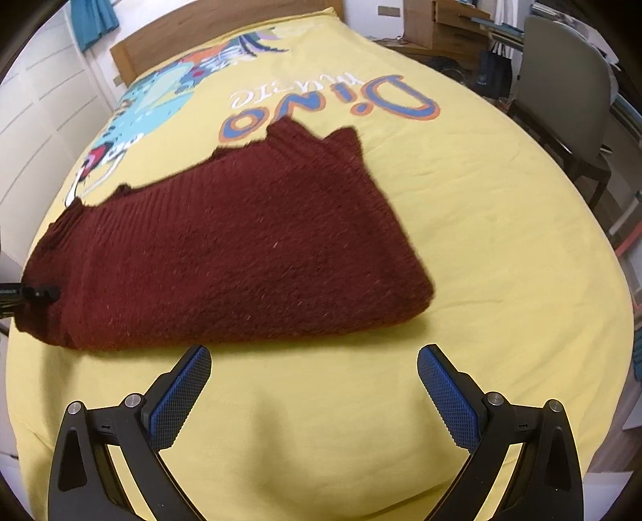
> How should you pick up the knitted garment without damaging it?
Pinch a thick fold of the knit gently and lift slowly so the yarn doesn't snag or stretch.
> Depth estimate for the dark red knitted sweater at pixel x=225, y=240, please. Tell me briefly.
It's roughly 18.3 centimetres from the lens.
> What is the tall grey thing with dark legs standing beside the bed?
A chair
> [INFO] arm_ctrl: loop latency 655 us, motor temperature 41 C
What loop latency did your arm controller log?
655 us
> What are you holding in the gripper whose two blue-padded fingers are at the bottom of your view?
Nothing, it's empty
